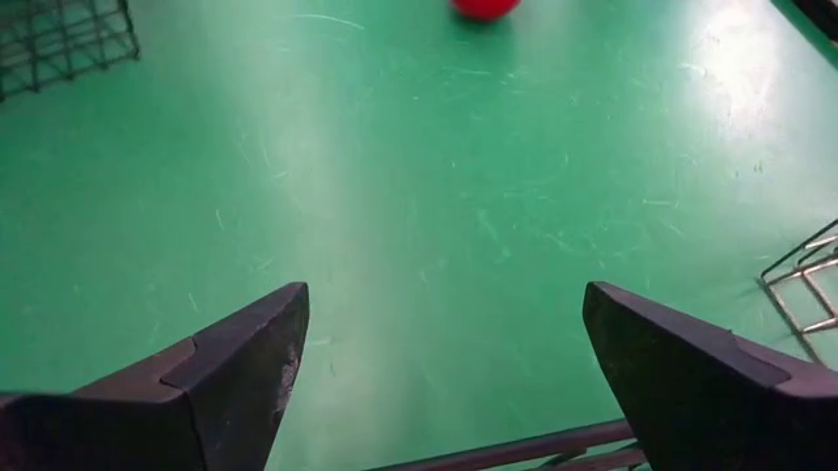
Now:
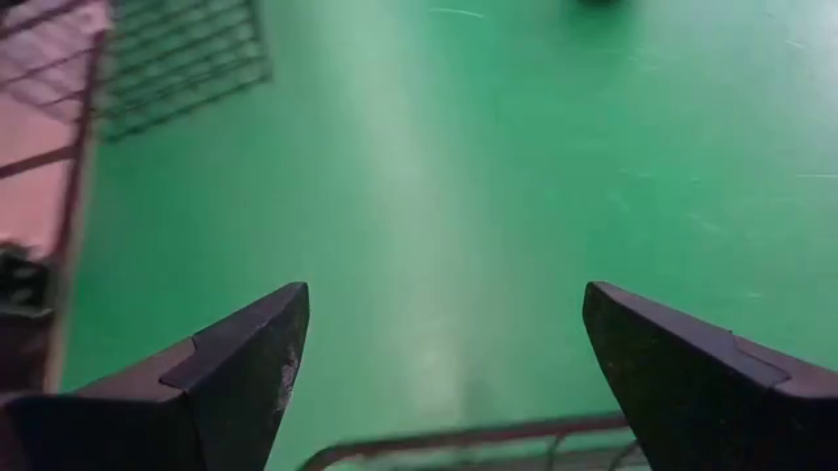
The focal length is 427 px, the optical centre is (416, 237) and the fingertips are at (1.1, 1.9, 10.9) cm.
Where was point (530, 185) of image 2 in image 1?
[408, 197]
